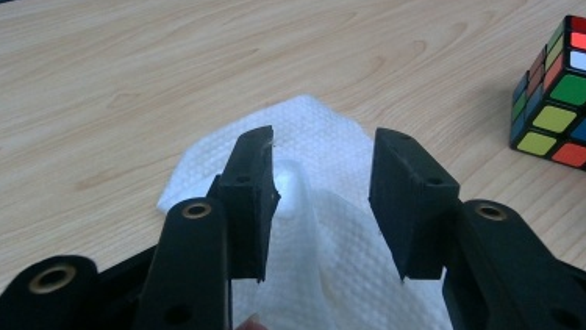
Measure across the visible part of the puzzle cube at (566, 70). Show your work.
Physical size ≈ 7.9 cm
Endpoints: (566, 17), (566, 165)
Size in the image = 165 - 17 = 148 px
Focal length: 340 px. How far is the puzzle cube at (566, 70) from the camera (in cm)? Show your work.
Depth = focal length * physical size / size in the image = 340 * 7.9 / 148 = 18.1 cm
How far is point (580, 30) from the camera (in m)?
0.175
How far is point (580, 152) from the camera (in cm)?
17.9
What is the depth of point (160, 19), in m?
0.292
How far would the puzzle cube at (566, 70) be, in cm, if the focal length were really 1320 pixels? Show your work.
Depth = focal length * physical size / size in the image = 1320 * 7.9 / 148 = 70.5 cm
